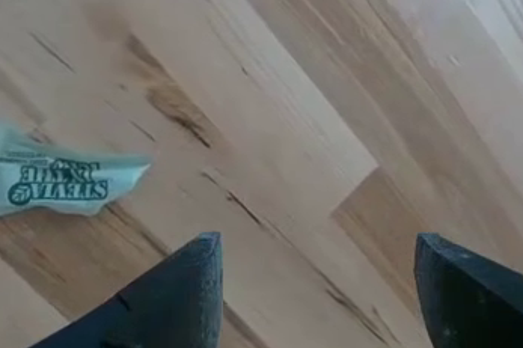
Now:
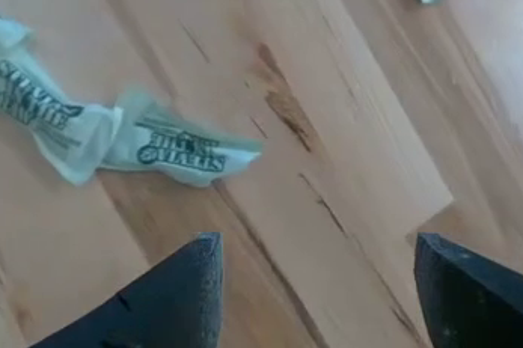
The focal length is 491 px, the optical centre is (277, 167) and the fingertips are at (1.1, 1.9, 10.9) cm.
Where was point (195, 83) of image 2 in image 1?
[60, 99]
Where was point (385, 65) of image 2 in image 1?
[278, 29]
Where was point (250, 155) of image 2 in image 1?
[138, 171]
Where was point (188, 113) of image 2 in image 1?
[58, 135]
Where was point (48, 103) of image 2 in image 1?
out of view
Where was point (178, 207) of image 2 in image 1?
[72, 239]
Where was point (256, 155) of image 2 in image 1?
[145, 169]
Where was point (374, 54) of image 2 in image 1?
[265, 20]
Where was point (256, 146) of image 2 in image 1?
[144, 159]
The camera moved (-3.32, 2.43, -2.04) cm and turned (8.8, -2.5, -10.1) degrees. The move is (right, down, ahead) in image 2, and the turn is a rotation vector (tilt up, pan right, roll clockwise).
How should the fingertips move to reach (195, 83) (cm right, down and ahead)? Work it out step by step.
In image 1: (60, 99)
Lens distortion: small
Without the rotation = (60, 99) rotated by (-8.8, 2.5, 10.1) degrees = (96, 141)
Shift in x = 96 - 195 = -99 px
Pixels from centre = 96 - 277 = -181 px
Depth = (focal length * move right - pixels from centre * move ahead) / shift = (491 * (-3.32) - (-181) * (-2.04)) / (-99) = (-1630.12 - 369.24) / (-99) = -1999.36 / (-99) = 20.2 cm
Right of the camera = (x - centre x) * depth / focal length = (195 - 277) * 20.2 / 491 = -3.4 cm
Down from the camera = (y - centre y) * depth / focal length = (83 - 167) * 20.2 / 491 = -3.5 cm
From the fingertips = (right, down, depth) - fingertips = (-3.4, -3.5, 20.2) - (1.1, 1.9, 10.9) = (-4.5, -5.4, 9.3) cm
Between the fingers? no
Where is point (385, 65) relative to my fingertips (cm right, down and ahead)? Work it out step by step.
In image 1: (278, 29)
Lens distortion: small
Without the rotation = (278, 29) rotated by (-8.8, 2.5, 10.1) degrees = (316, 111)
Shift in x = 316 - 385 = -69 px
Pixels from centre = 316 - 277 = 39 px
Depth = (focal length * move right - pixels from centre * move ahead) / shift = (491 * (-3.32) - 39 * (-2.04)) / (-69) = (-1630.12 - (-79.56)) / (-69) = -1550.56 / (-69) = 22.5 cm
Right of the camera = (x - centre x) * depth / focal length = (385 - 277) * 22.5 / 491 = 4.9 cm
Down from the camera = (y - centre y) * depth / focal length = (65 - 167) * 22.5 / 491 = -4.7 cm
From the fingertips = (right, down, depth) - fingertips = (4.9, -4.7, 22.5) - (1.1, 1.9, 10.9) = (3.8, -6.6, 11.6) cm
Between the fingers? no
